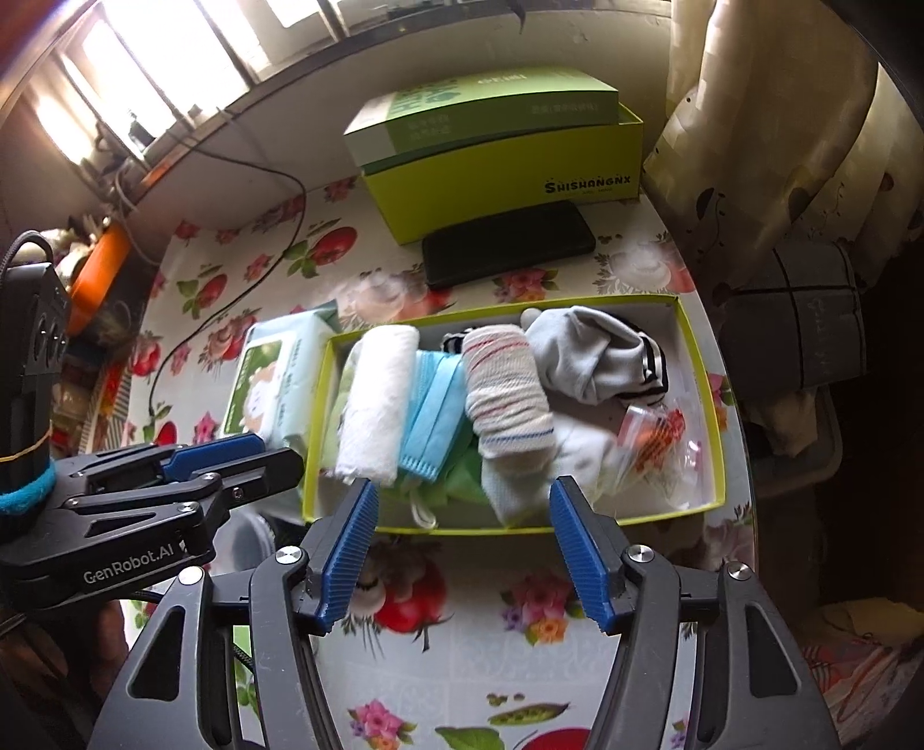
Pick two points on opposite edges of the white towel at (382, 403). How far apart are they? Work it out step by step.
True size: about 3.8 cm
Edges: (348, 397), (408, 408)
Size in pixels = sqrt((408 - 348)^2 + (408 - 397)^2) = 61 px
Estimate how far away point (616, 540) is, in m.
0.081
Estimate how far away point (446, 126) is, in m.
0.237
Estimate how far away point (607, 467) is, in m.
0.189
